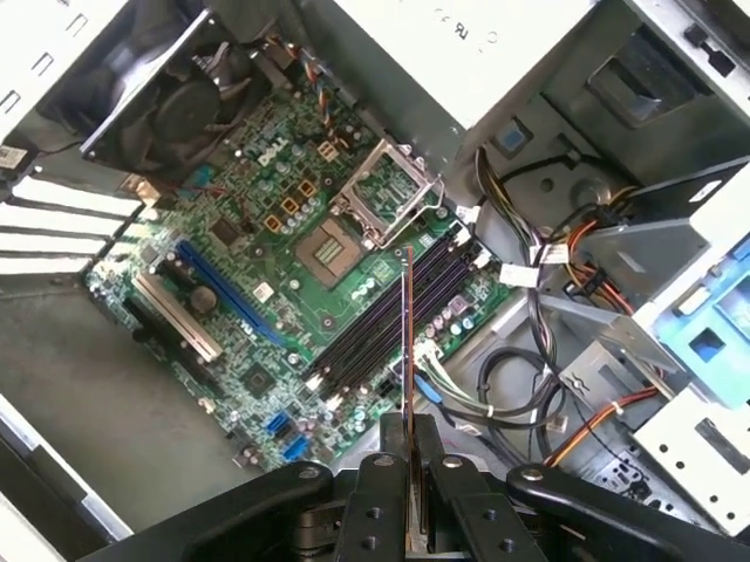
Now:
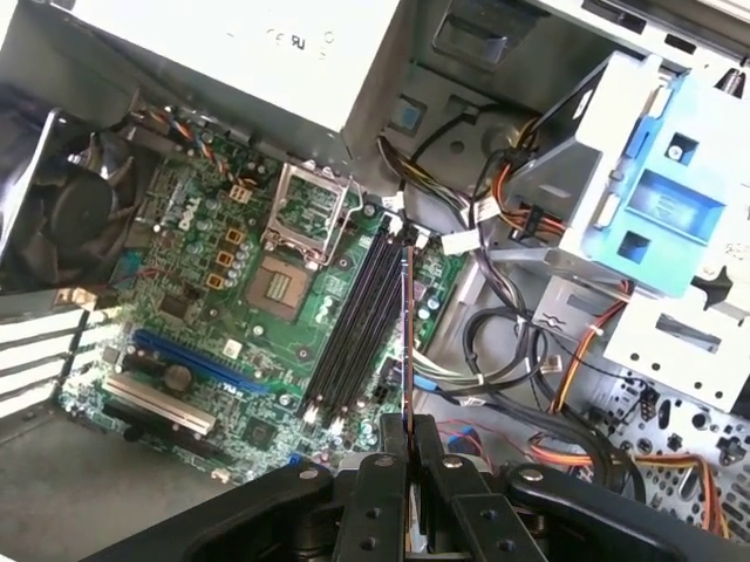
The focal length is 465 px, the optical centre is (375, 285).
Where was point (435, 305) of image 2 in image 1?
[469, 325]
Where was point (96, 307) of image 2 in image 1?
[155, 205]
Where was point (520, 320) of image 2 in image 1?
[547, 370]
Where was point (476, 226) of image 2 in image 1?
[538, 266]
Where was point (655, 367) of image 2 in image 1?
[679, 465]
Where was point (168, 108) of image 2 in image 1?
[291, 45]
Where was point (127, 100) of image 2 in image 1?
[261, 23]
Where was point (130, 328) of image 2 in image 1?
[177, 236]
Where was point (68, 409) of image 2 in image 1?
[92, 289]
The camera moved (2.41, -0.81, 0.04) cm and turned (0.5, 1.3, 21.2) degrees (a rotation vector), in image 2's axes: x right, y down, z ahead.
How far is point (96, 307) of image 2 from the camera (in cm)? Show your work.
In image 1: (155, 205)
Lens distortion: small
Corrected for the turn = (155, 205) rotated by (-0.5, -1.3, -21.2) degrees = (129, 296)
Parallax in x = 129 - 96 = 33 px
Pixels from centre = 129 - 375 = -246 px
Depth = (focal length * move right - pixels from centre * move ahead) / parallax = (465 * 2.41 - (-246) * 0.04) / 33 = (1120.65 - (-9.84)) / 33 = 1130.49 / 33 = 34.3 cm
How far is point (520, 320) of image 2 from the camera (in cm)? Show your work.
In image 1: (547, 370)
Lens distortion: small
Corrected for the turn = (547, 370) rotated by (-0.5, -1.3, -21.2) degrees = (555, 308)
Parallax in x = 555 - 520 = 35 px
Pixels from centre = 555 - 375 = 180 px
Depth = (focal length * move right - pixels from centre * move ahead) / parallax = (465 * 2.41 - 180 * 0.04) / 35 = (1120.65 - 7.2) / 35 = 1113.45 / 35 = 31.8 cm
